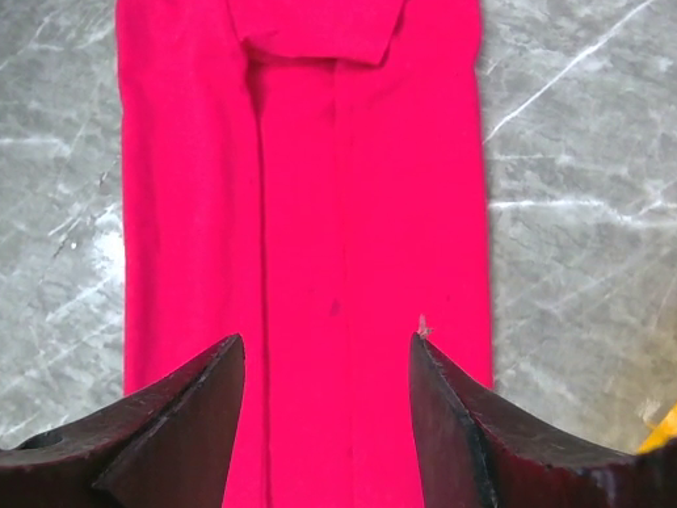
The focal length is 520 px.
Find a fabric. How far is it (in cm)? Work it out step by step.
Position in the image: (303, 163)
Opposite edges: (127, 290), (487, 283)
Size in the image = sqrt((487 - 127)^2 + (290 - 283)^2) = 360 px
Real size: about 24.1 cm
Depth = focal length * real size / size in the image = 520 * 24.1 / 360 = 34.8 cm
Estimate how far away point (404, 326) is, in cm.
33.2
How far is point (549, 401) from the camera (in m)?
0.32
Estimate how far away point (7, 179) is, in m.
0.39
